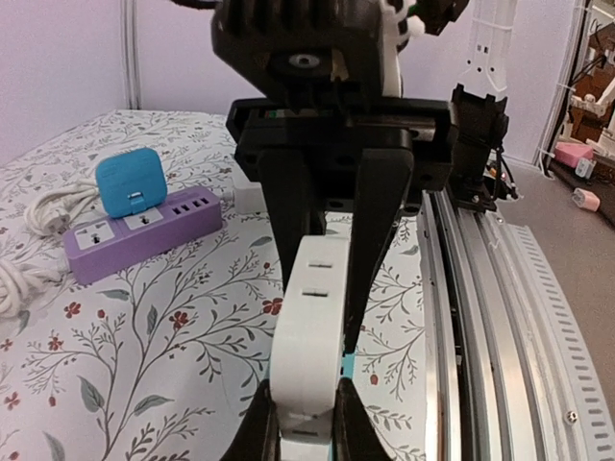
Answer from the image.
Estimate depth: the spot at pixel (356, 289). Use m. Approx. 0.119 metres.
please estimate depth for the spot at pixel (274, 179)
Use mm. Approx. 128 millimetres.
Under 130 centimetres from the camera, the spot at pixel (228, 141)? Yes.
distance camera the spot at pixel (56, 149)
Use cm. Approx. 48.8 centimetres.
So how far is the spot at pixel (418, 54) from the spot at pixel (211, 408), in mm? Approx. 677 millimetres.
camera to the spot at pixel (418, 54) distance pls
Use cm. Approx. 57.8 centimetres.
